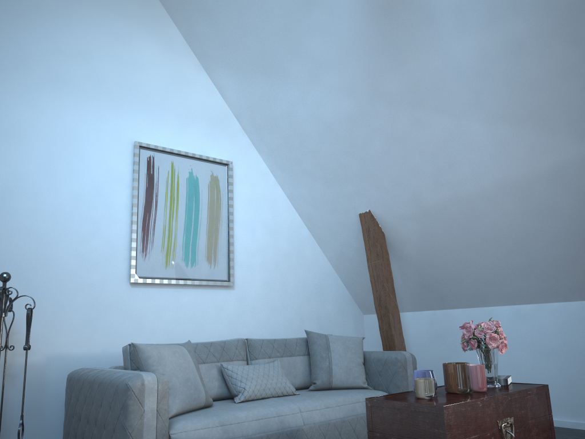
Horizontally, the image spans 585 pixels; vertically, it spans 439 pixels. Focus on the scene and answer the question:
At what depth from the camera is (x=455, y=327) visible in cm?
476

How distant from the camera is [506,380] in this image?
264 centimetres

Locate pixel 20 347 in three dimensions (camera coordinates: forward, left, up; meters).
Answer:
(3.47, 1.86, -0.87)

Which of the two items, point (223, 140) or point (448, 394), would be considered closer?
point (448, 394)

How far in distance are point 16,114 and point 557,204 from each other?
397 centimetres

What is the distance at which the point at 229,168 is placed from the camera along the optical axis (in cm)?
483

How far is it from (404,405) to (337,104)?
2.69 m

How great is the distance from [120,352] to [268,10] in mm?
2939

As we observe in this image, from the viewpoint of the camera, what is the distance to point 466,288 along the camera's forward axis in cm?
455

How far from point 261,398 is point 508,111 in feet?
8.52

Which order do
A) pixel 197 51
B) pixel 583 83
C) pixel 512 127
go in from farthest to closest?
pixel 197 51
pixel 512 127
pixel 583 83

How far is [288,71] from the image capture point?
4.31m

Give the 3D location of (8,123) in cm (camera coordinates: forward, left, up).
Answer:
(369, 207, 70)

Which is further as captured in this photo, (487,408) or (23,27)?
(23,27)

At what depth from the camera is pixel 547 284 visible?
13.2 ft

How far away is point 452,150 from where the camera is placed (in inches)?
151

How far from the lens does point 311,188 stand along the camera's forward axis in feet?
16.3

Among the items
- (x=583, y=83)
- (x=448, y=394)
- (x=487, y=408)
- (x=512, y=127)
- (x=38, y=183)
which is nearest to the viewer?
(x=487, y=408)

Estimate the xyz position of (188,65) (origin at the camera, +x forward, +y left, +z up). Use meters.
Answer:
(4.79, 0.99, 1.46)

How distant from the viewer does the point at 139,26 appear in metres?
4.54

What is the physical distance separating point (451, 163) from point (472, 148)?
0.22 meters

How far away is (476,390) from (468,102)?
6.63ft
